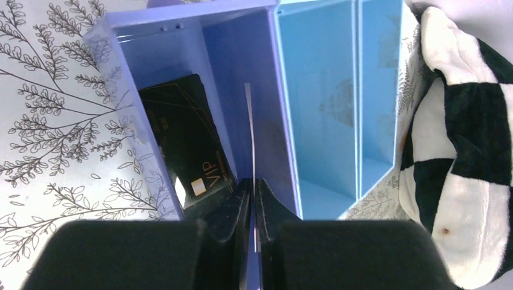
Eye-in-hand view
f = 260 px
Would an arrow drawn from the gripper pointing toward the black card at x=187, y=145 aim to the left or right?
left
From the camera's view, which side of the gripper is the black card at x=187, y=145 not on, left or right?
right
